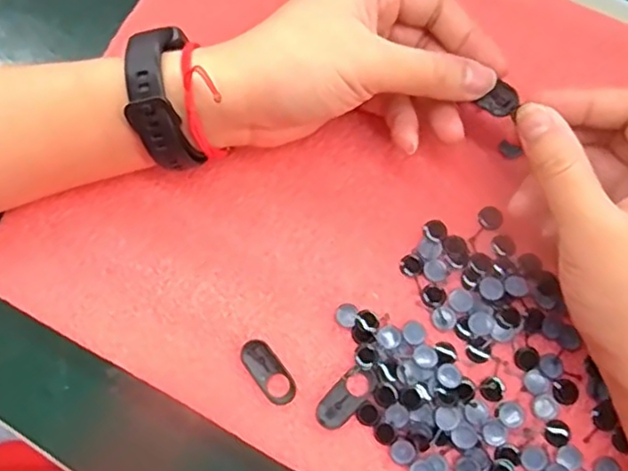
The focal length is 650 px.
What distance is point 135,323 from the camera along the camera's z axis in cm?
30.0

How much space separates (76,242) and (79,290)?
24 mm

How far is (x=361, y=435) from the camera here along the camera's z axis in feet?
0.952

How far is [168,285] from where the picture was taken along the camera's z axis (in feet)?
0.996

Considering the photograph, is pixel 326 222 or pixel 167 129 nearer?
pixel 167 129

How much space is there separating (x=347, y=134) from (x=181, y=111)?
0.293 feet

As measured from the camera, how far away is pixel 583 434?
291 millimetres

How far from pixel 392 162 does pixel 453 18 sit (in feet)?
0.234

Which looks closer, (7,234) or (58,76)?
(58,76)

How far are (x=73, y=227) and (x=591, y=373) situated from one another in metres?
0.250

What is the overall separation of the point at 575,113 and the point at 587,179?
3.6cm

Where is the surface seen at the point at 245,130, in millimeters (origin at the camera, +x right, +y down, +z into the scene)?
(-30, -46, 279)

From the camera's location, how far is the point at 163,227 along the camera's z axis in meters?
0.309

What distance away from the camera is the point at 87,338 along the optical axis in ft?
0.977

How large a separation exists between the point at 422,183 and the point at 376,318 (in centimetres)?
7.0

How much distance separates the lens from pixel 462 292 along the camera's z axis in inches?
11.88

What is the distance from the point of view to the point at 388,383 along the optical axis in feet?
0.952

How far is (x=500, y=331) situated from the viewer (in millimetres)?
295

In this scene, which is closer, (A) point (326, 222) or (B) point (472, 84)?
(B) point (472, 84)

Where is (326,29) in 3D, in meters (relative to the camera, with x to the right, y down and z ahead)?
(0.005, -0.084, 0.260)

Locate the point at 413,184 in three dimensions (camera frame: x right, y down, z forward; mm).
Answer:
(48, -25, 314)
